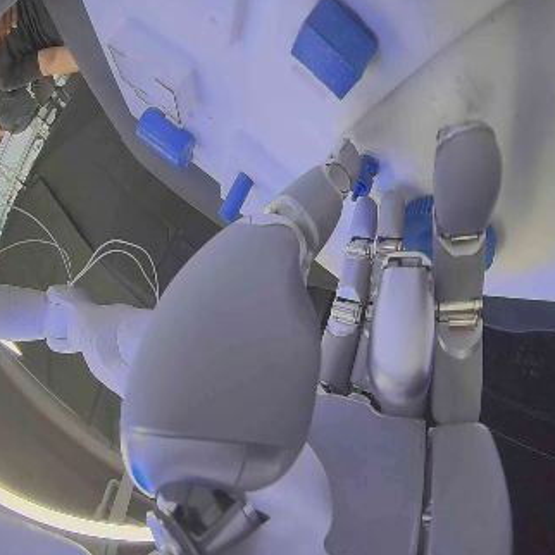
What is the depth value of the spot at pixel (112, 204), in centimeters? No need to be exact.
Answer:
Approximately 111 cm.
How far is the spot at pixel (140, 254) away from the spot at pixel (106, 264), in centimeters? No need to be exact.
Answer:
Around 20 cm, point to point.
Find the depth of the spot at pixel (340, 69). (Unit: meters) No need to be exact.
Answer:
About 0.06 m from the camera.
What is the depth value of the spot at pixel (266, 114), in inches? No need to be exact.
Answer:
Depth: 5 in.
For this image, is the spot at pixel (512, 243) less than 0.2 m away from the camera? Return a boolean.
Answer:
True
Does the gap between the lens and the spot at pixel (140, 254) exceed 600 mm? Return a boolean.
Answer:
True
